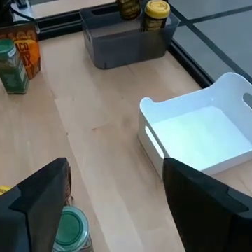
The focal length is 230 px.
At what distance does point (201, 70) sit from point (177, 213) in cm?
46.4

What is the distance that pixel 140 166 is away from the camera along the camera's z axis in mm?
386

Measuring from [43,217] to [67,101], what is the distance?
1.329 feet

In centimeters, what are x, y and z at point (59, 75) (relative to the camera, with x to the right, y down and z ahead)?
(-14.9, -11.4, 49.4)

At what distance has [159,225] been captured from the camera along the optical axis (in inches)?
13.23

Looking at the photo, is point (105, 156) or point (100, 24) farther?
point (100, 24)

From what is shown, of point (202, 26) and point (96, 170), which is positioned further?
point (202, 26)

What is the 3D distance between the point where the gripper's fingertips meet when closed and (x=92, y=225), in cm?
25.2

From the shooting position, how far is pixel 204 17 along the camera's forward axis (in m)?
2.292

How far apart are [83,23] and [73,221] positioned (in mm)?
418

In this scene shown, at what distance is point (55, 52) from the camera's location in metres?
0.538

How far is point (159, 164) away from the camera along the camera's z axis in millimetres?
360

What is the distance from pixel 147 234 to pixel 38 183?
0.293 m

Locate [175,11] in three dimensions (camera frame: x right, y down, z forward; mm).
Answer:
(478, -1132, 2328)

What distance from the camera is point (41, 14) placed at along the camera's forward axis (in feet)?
2.031

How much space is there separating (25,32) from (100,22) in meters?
0.205

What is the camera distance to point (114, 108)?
1.487 ft

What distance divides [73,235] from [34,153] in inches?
8.03

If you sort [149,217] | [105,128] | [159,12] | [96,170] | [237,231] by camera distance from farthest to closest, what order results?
[159,12] → [105,128] → [96,170] → [149,217] → [237,231]

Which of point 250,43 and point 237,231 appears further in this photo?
point 250,43

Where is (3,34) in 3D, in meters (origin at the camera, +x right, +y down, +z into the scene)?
(-0.226, -0.171, 0.391)

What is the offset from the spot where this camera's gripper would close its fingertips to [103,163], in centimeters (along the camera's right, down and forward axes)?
(-3.3, 4.5, 27.3)

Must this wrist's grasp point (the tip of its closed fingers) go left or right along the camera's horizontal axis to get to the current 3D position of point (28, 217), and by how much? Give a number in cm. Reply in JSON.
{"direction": "left", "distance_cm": 2.0}

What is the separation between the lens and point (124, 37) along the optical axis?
462mm

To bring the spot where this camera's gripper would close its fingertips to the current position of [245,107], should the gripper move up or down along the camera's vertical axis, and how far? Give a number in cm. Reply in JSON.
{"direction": "up", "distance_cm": 5.0}

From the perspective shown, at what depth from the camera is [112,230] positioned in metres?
0.323

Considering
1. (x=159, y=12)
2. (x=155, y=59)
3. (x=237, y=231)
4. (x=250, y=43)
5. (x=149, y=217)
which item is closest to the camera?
(x=237, y=231)
